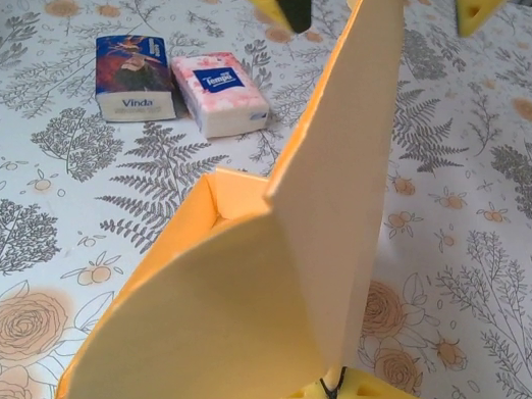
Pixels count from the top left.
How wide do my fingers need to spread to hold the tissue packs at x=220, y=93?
It's about 5.4 centimetres across.
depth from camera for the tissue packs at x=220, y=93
The depth is 30.0 centimetres.
